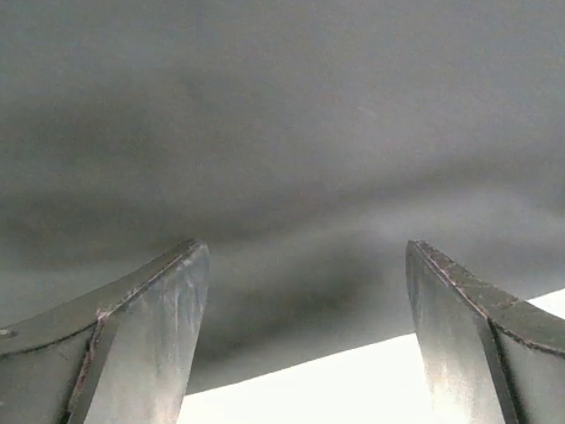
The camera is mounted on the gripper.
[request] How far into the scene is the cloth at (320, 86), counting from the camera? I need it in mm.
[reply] 164 mm
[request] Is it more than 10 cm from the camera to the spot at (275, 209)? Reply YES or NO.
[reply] YES
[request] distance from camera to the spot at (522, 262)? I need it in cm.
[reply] 22.2 cm
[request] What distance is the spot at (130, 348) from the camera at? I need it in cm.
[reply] 9.3 cm
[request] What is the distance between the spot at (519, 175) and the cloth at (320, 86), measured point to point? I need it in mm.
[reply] 104 mm
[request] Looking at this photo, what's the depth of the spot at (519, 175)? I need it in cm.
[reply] 20.0 cm
